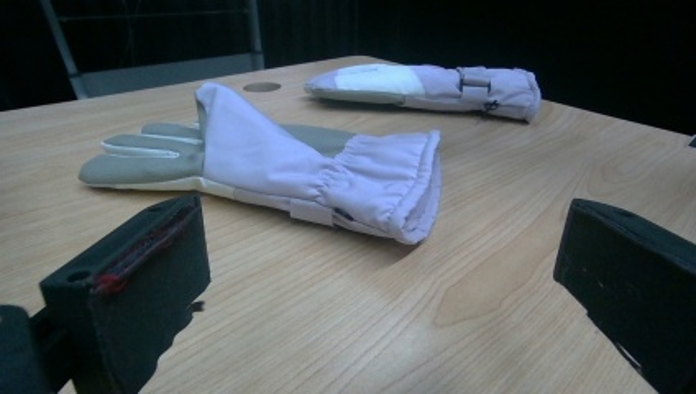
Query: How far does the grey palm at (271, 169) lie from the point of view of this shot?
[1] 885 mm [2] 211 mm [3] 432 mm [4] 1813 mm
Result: [2]
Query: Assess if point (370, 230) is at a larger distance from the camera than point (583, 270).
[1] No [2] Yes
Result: [2]
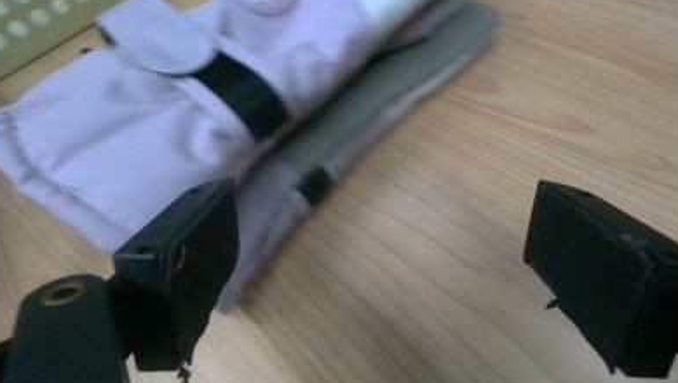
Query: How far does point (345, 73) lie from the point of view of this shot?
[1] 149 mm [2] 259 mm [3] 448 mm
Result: [1]
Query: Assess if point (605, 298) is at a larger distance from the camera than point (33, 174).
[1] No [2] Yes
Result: [1]
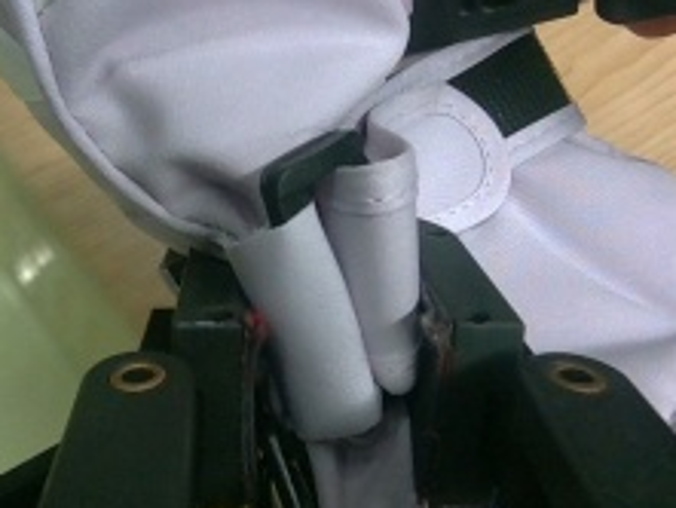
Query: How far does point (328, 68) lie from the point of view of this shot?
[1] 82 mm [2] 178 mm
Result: [1]
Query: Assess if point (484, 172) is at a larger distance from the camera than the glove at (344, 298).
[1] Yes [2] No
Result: [1]
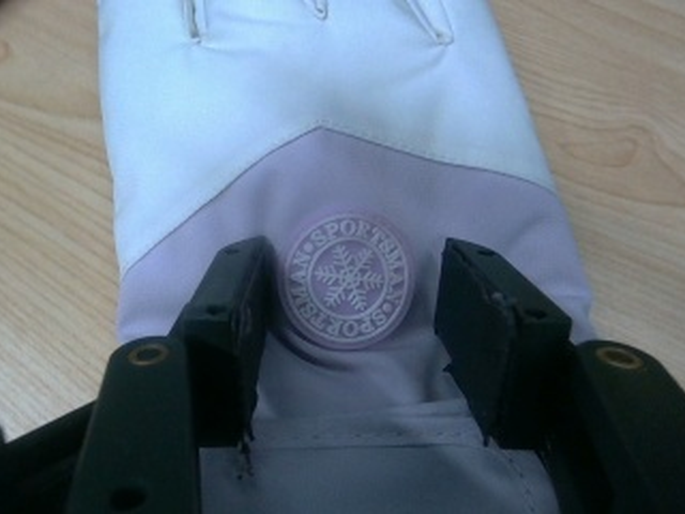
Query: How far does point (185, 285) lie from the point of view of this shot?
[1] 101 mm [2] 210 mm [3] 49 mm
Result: [1]
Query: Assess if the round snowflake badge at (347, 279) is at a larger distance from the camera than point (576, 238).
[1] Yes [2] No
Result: [2]
